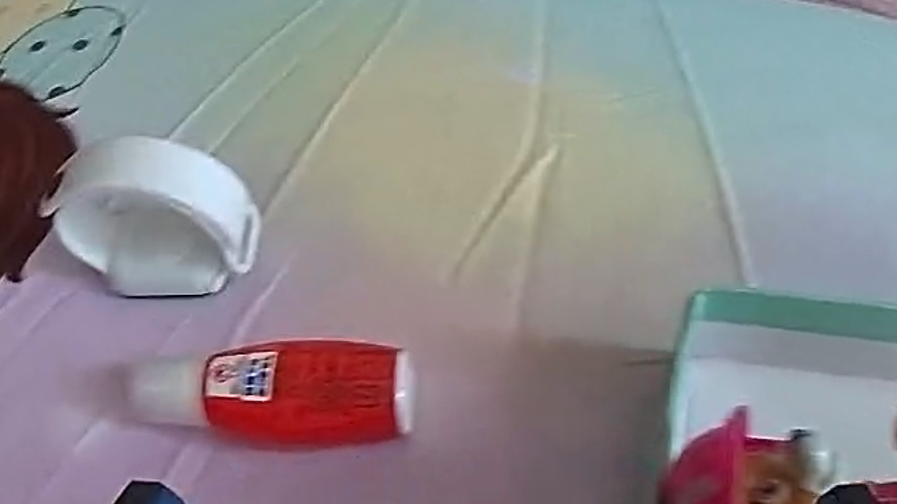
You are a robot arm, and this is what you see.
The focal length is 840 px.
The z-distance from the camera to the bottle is 20.0 cm.
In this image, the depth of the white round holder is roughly 21.4 cm.
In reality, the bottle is 2.5 cm wide.
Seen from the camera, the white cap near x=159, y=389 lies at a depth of 20.5 cm.
